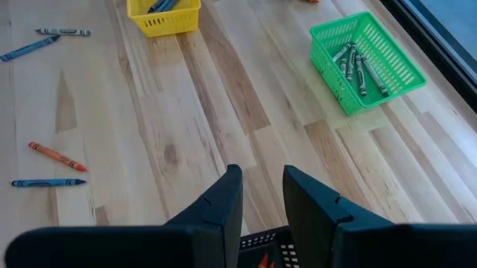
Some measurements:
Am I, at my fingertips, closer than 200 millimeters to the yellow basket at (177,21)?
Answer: no
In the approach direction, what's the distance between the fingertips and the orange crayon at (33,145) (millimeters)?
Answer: That'd be 212 millimeters.
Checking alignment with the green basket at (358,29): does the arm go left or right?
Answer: The green basket at (358,29)? right.
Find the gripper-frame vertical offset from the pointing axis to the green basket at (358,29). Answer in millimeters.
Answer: The TCP, moving up or down in gripper coordinates to center on the green basket at (358,29), needs to go 79 millimeters up.
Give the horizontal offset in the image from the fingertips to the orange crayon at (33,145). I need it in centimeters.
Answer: Should be 30.4 centimeters to the left.
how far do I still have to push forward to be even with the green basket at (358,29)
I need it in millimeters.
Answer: It's 347 millimeters.
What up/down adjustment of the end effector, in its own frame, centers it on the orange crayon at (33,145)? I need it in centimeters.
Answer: In the end effector's frame, the vertical correction needed to align with the orange crayon at (33,145) is 7.7 centimeters down.
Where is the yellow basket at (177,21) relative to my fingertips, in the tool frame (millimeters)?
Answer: You'd move 119 millimeters to the left, 90 millimeters up and 341 millimeters forward.
